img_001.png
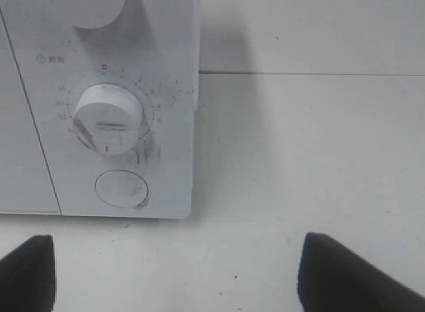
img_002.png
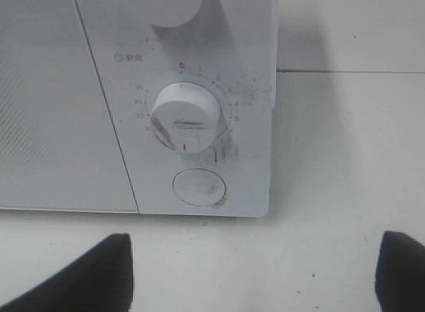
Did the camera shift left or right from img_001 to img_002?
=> left
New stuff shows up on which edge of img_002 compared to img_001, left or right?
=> left
